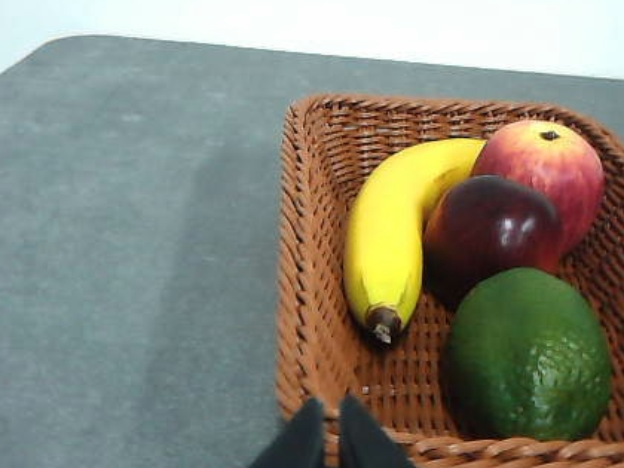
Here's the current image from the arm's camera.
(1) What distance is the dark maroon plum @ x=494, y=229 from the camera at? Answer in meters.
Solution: 0.295 meters
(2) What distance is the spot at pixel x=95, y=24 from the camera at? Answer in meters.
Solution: 0.708 meters
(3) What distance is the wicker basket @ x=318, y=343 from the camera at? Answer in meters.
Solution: 0.233 meters
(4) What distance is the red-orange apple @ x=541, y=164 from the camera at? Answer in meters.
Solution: 0.335 meters
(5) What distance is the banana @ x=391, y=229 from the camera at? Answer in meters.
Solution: 0.311 meters
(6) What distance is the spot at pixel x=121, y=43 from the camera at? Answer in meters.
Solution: 0.703 meters
